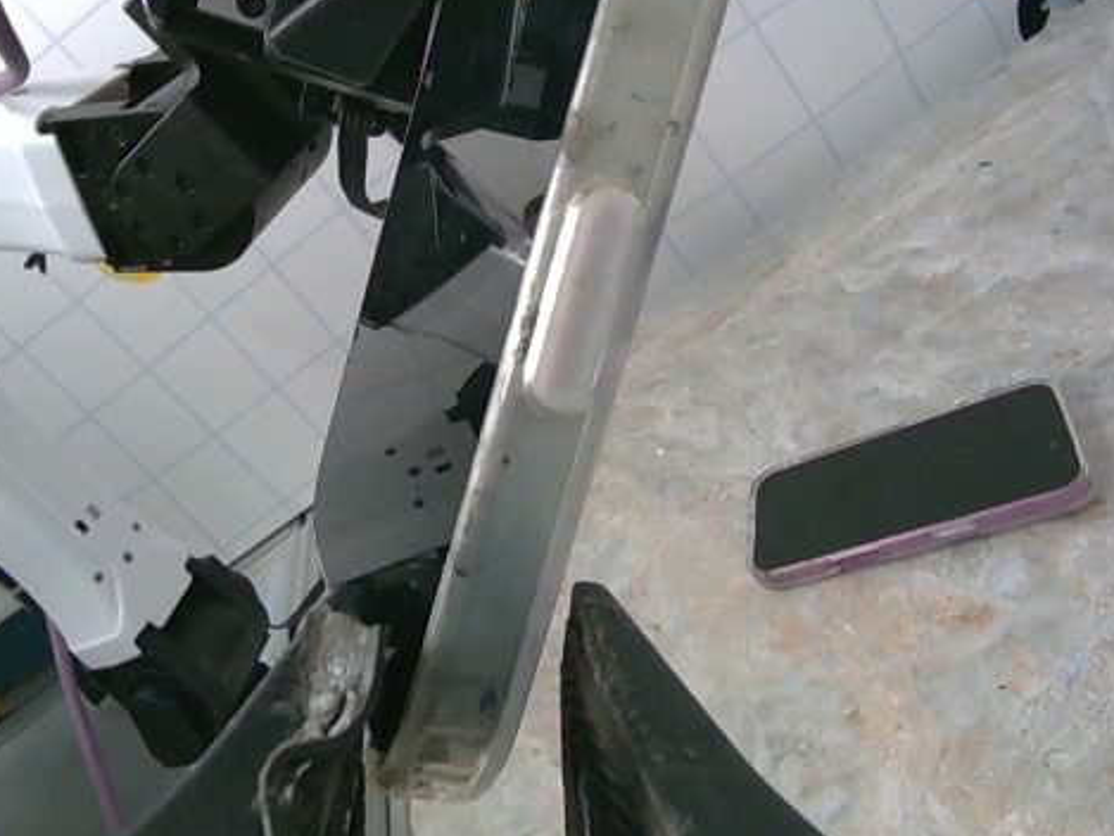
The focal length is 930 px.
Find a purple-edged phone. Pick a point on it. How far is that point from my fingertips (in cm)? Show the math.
Where the fingertips would meet: pixel (470, 633), depth ≈ 9.5 cm
Purple-edged phone: pixel (998, 464), depth ≈ 39.5 cm
Forward = object depth − fingertip depth = 39.5 − 9.5 = 30.0 cm
Right of the fingertips ≈ 23.3 cm
Down from the fingertips ≈ 3.9 cm
Total distance = √(forward² + right² + down²) = √(30.0² + 23.3² + 3.9²) = 38.2 cm
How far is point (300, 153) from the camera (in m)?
0.286
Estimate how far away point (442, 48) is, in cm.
14.6
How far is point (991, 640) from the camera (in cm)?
35.2
